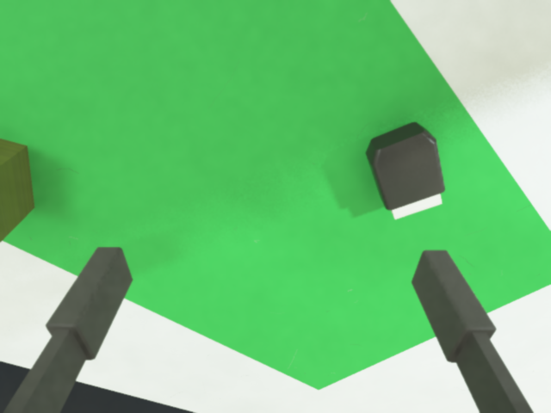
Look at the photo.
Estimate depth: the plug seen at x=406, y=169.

Approximately 14.6 centimeters.

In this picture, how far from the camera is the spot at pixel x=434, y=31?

I'd say 12.8 centimeters.

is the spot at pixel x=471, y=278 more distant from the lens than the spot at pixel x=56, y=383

yes

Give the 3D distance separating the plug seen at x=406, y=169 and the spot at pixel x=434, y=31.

Around 5.6 centimeters.

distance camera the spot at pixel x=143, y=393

Its depth is about 31.1 centimeters.

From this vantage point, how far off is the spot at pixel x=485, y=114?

14.9 centimeters.

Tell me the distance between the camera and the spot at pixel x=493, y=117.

15.0 centimeters.

